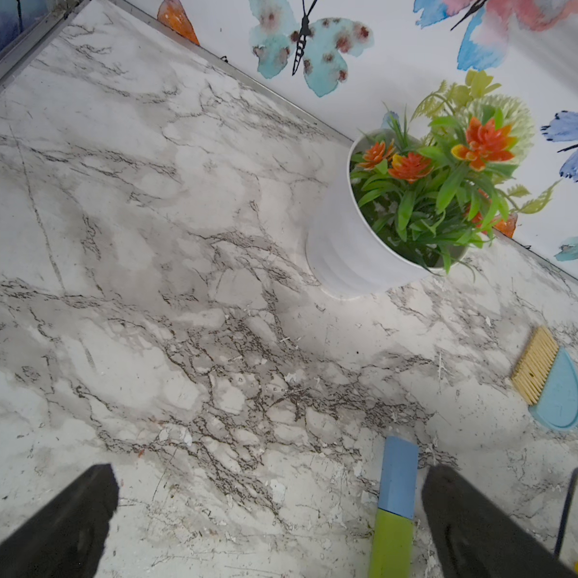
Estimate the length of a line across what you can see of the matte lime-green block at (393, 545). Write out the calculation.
Physical size ≈ 3.4 cm
Edge pixels: (373, 543), (411, 548)
Size in pixels = √((411 - 373)² + (548 - 543)²) = 38 px
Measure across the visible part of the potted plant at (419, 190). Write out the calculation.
Physical size ≈ 12.1 cm
Edge pixels: (379, 130), (463, 254)
Size in pixels = √((463 - 379)² + (254 - 130)²) = 150 px
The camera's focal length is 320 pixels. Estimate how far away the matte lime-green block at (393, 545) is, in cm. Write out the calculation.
Depth = focal length × physical size / size in pixels = 320 × 3.4 / 38 = 28.6 cm
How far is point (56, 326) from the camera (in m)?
0.259
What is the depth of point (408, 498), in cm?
29.6
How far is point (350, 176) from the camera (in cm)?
26.6
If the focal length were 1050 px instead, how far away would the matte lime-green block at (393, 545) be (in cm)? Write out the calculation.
Depth = focal length × physical size / size in pixels = 1050 × 3.4 / 38 = 93.9 cm
